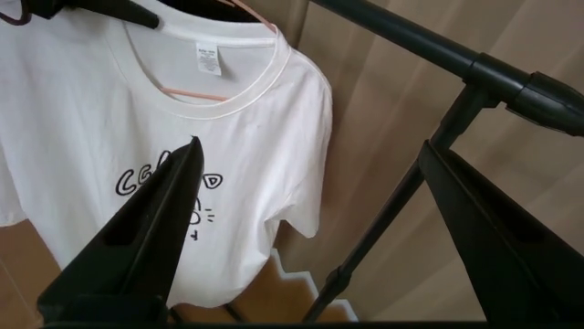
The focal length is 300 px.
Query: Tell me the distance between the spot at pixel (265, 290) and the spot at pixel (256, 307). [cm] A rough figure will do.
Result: 8 cm
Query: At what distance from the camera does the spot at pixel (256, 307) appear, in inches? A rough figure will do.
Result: 44 in
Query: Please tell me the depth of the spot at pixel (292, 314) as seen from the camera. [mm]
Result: 1137 mm
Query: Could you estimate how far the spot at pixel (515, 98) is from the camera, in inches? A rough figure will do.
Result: 9 in
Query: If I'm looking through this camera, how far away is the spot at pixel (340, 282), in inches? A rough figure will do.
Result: 19 in
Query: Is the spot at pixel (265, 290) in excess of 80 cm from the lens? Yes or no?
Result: Yes
